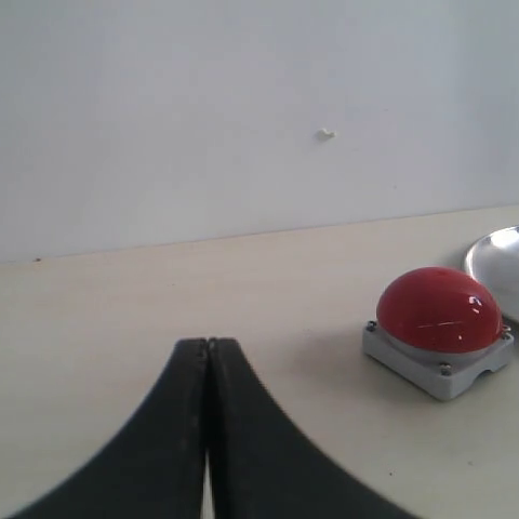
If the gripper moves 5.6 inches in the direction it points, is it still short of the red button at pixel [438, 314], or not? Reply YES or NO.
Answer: YES
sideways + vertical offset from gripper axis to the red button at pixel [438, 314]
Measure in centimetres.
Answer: Right: 17.2 centimetres, down: 12.3 centimetres
